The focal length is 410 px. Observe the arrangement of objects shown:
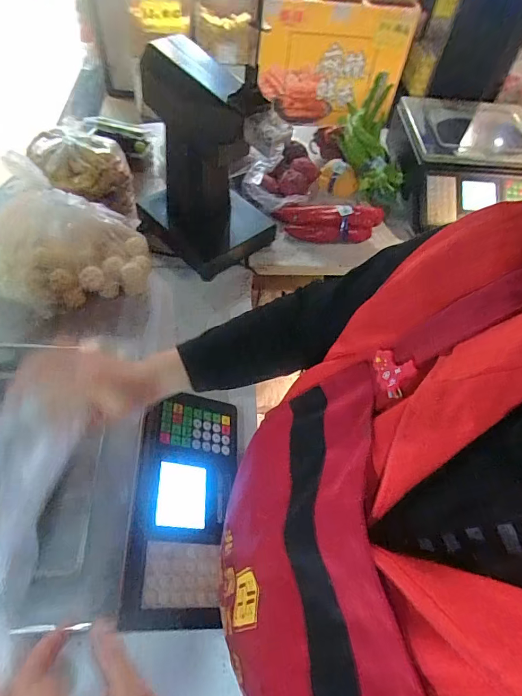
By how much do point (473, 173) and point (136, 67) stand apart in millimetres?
2159

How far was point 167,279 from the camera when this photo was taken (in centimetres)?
89.6

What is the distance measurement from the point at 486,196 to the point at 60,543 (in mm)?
1090

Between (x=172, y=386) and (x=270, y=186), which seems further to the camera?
(x=270, y=186)

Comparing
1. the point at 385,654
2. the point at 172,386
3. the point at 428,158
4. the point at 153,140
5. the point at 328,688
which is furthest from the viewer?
the point at 153,140

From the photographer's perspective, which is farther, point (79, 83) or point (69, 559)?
point (79, 83)

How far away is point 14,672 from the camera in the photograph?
0.922 ft

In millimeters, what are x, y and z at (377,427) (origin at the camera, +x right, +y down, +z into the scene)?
(74, 51, 263)

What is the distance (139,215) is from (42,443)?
2.472ft

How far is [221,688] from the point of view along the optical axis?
534mm

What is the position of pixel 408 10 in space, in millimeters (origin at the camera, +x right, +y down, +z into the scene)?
(675, -1546, 1895)

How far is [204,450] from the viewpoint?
2.050ft

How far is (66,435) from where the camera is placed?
390 mm

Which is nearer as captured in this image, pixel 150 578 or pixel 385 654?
pixel 385 654

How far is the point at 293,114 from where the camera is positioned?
2.348 meters

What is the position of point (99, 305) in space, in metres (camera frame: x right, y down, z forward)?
(-0.326, -0.085, 0.838)

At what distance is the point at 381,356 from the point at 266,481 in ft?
0.471

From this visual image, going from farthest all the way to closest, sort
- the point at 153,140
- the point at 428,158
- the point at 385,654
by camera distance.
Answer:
the point at 153,140
the point at 428,158
the point at 385,654

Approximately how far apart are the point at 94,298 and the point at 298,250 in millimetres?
465

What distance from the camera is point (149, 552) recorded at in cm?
50.9

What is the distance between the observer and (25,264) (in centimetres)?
81.3

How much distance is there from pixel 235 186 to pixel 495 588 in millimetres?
999

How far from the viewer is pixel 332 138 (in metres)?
1.106
